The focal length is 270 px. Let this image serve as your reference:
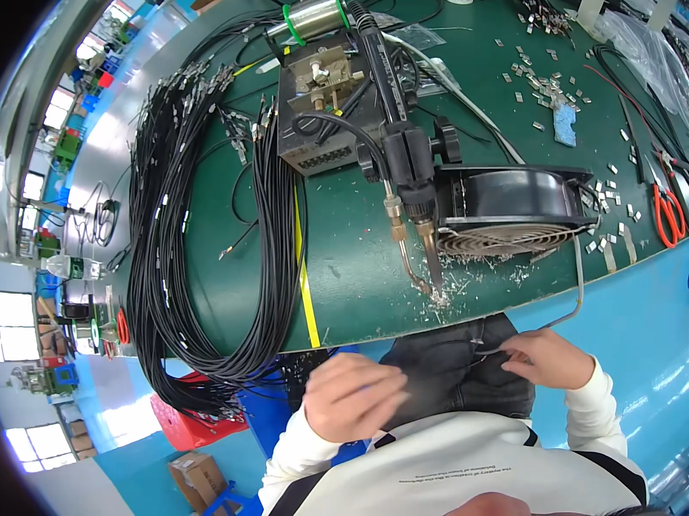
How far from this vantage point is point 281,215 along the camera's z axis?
30.7 cm

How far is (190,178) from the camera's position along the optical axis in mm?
396

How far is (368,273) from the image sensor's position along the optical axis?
0.279 meters

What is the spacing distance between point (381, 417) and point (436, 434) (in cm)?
15.5

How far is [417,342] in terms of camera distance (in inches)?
16.11

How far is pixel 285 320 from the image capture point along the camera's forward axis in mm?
295

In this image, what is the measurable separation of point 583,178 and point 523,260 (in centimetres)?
12.2

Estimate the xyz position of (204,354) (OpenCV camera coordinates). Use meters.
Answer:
(-0.200, 0.134, 0.319)

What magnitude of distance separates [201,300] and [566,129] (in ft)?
1.836

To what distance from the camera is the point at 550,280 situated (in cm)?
21.1

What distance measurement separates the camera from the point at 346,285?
0.285 meters

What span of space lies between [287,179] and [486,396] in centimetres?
47.1

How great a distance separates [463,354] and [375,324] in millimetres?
230

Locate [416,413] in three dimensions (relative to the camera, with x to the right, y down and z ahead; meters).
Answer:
(0.121, 0.280, 0.403)

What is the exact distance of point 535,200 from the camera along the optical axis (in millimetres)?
149

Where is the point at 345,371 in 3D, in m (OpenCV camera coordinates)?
(-0.001, 0.105, 0.229)

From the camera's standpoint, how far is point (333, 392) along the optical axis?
0.217m
